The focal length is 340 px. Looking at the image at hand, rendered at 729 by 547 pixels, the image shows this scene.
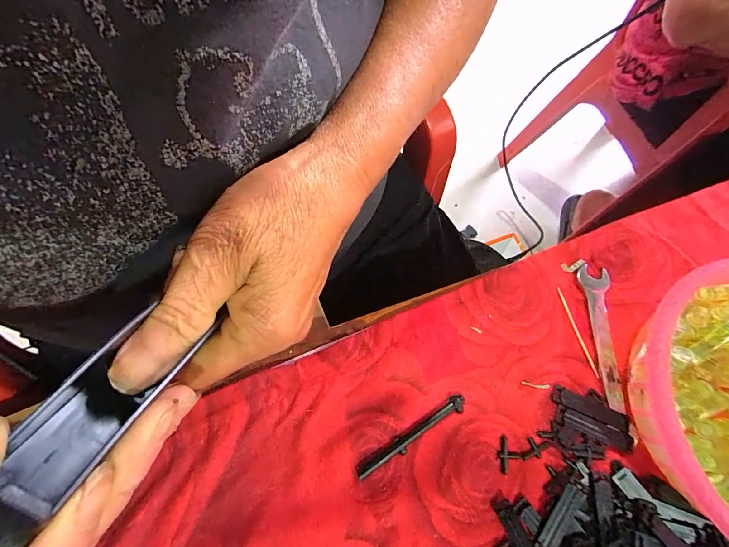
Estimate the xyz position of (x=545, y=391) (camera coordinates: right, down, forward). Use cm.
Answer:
(11.9, 7.8, 22.5)

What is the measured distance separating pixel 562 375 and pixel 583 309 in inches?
1.97

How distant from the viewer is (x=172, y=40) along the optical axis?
0.112 meters

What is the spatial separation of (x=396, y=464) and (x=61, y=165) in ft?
0.726

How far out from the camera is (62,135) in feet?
0.388

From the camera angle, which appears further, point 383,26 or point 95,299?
point 95,299

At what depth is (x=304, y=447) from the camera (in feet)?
0.697

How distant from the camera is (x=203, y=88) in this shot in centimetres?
11.8

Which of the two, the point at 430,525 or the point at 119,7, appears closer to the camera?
the point at 119,7

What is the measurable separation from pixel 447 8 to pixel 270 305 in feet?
0.607

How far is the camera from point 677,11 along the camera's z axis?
34.1 cm

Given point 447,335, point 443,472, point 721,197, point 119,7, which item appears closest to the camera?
point 119,7

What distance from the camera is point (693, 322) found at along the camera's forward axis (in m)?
0.213

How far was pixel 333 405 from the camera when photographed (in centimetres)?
22.0

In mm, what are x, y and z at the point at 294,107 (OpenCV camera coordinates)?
(-31, -74, 151)

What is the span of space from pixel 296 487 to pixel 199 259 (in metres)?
0.152

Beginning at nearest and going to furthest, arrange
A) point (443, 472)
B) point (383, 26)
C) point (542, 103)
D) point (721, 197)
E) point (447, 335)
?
point (383, 26), point (443, 472), point (447, 335), point (721, 197), point (542, 103)

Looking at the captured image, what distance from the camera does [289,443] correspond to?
213 mm

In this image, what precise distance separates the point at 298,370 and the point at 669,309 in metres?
0.222

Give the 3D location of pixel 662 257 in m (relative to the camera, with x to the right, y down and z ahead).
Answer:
(0.222, -0.012, 0.254)

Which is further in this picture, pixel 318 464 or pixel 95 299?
pixel 95 299

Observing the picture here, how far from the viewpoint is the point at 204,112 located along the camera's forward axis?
122 millimetres

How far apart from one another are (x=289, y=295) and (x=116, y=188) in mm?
75
